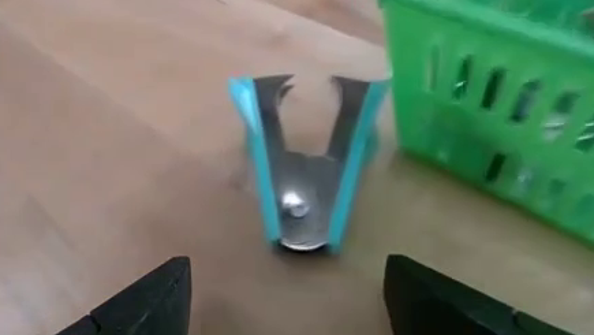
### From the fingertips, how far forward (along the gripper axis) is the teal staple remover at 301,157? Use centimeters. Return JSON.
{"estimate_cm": 4.3}

